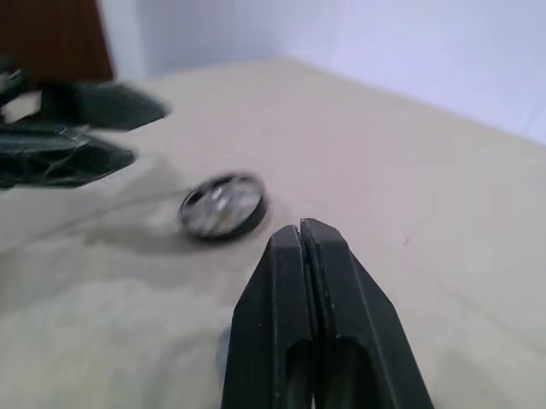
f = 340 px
**Question:** Guess how far the rotor seen at (223, 205) is from the lens.
**Answer:** 11.6 inches

**Question:** which is deeper the point at (83, 382) or the point at (148, 313)
**Answer:** the point at (148, 313)

**Question:** I'd like the distance from the camera to the point at (192, 214).
**Answer:** 11.3 inches

**Question:** Tell me the distance from the viewpoint to the point at (401, 342).
**Answer:** 2.4 inches

